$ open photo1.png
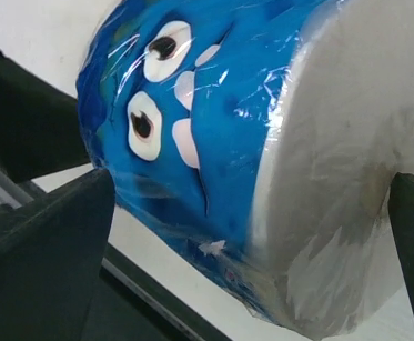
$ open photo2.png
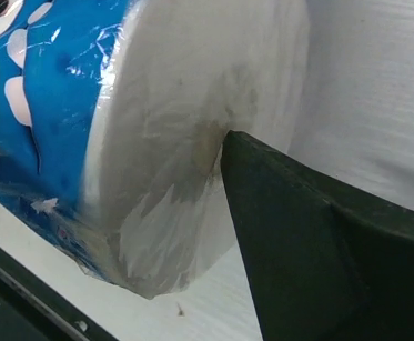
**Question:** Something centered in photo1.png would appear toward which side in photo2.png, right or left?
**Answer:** left

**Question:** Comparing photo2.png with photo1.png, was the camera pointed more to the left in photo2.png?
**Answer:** no

